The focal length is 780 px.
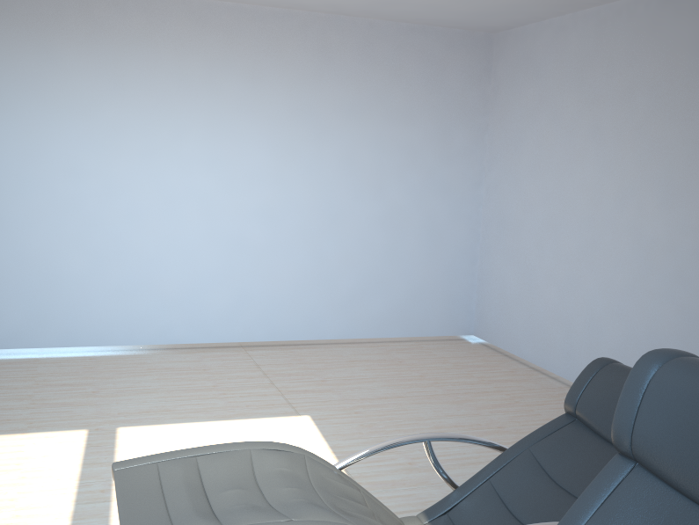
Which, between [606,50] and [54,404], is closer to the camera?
[54,404]

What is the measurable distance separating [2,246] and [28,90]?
124 centimetres

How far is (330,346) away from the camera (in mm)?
7117

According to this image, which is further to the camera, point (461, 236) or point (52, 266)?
point (461, 236)

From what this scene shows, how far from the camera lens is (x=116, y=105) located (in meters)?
6.30

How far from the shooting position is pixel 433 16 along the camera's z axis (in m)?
6.63

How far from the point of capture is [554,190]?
6.41m

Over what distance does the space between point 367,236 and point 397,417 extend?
234 cm

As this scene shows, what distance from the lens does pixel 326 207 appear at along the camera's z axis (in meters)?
7.01

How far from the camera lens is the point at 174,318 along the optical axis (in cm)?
669

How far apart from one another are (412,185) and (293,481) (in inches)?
199

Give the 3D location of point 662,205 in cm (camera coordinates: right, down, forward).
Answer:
(210, -38, 523)

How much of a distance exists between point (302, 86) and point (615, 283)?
10.1ft

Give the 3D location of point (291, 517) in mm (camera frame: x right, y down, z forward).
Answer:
(-160, 701, 2145)

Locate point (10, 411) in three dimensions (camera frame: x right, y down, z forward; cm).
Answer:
(-214, 95, 494)

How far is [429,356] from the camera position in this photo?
6918mm

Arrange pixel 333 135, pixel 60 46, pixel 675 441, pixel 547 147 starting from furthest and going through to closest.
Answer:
pixel 333 135, pixel 547 147, pixel 60 46, pixel 675 441

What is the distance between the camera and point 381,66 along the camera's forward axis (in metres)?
6.99

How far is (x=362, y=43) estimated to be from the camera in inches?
272

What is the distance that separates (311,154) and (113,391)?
2692mm

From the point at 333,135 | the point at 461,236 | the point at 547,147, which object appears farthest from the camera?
the point at 461,236

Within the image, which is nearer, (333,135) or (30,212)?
(30,212)

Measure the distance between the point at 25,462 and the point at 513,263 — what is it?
441cm
